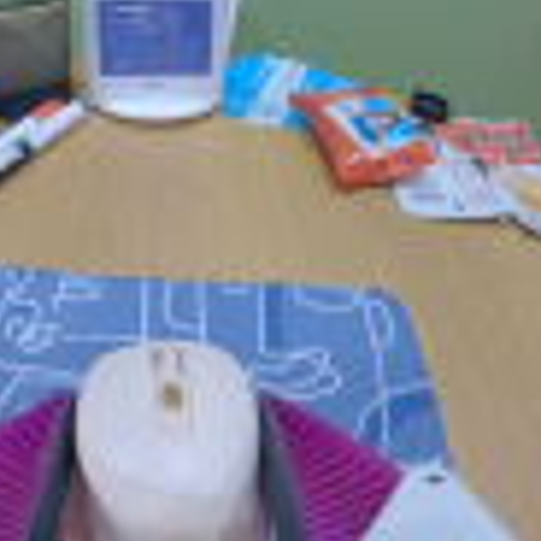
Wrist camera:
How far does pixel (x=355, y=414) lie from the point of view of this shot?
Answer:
8.8 inches.
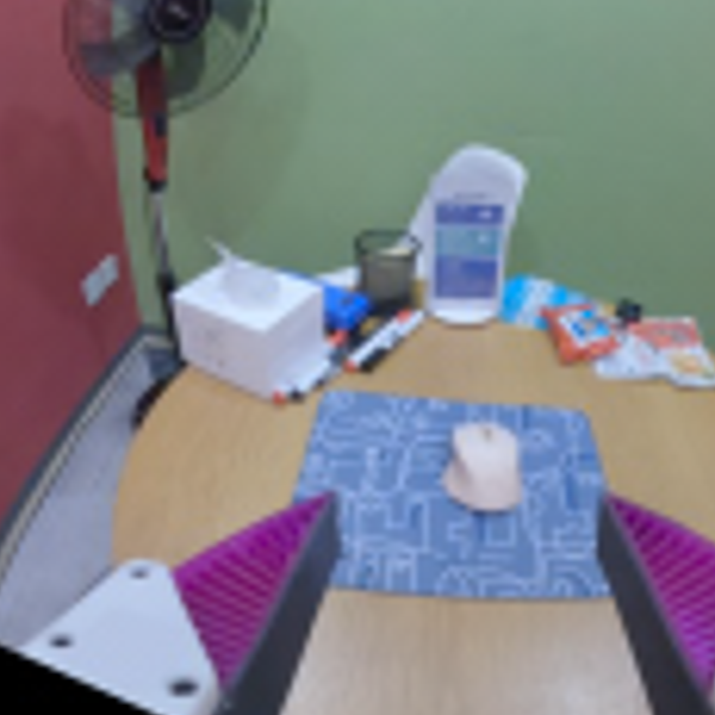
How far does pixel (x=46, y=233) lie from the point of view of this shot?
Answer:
51.8 inches.
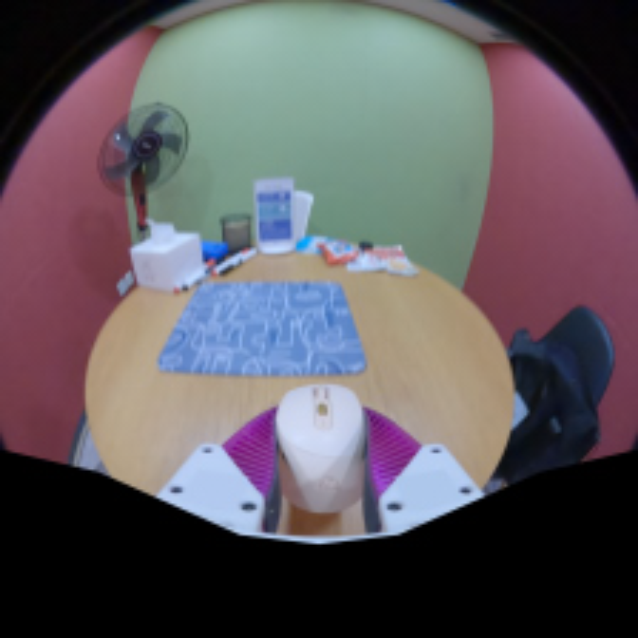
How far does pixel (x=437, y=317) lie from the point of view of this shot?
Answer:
17.5 inches.
